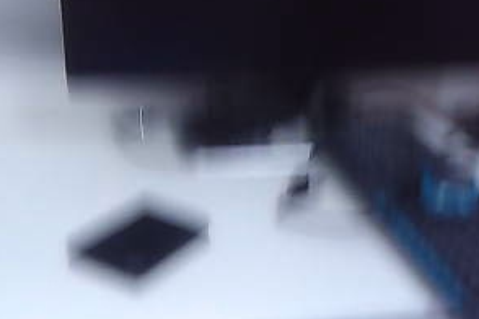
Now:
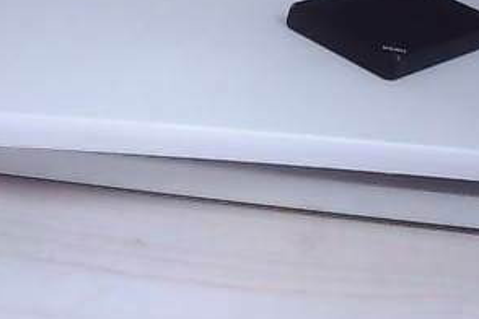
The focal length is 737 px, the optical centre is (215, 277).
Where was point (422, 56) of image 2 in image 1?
[160, 265]
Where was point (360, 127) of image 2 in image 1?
out of view
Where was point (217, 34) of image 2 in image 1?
[20, 276]
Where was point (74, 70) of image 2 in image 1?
out of view
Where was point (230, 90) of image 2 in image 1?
out of view
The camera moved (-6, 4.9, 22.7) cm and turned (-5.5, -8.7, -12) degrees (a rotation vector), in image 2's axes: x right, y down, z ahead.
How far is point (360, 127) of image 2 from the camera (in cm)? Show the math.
Same point in image 1: out of view, so can't triangulate
Depth by eye ≈ 35.5 cm
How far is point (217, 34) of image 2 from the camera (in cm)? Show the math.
Same point in image 1: (20, 276)
Lens distortion: small
With the camera's turn undone = (20, 276) rotated by (5.5, 8.7, 12) degrees = (146, 178)
Parallax in y = 178 - 34 = 144 px
Pixels from centre = 178 - 277 = -99 px
Depth = (focal length · move down - pixels from centre · move ahead) / parallax = (737 · 4.9 - (-99) · 22.7) / 144 = (3611.3 - (-2247.3)) / 144 = 5858.6 / 144 = 40.7 cm
